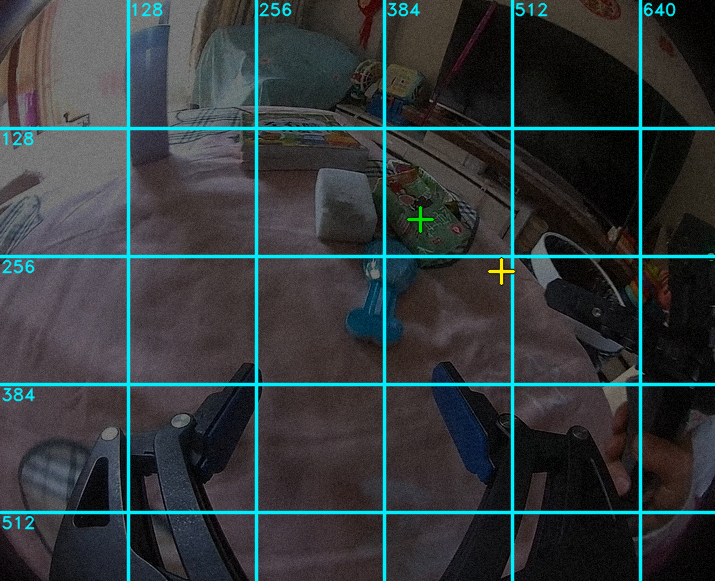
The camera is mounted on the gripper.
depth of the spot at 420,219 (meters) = 0.220
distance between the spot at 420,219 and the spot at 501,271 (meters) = 0.113
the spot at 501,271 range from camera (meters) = 0.255
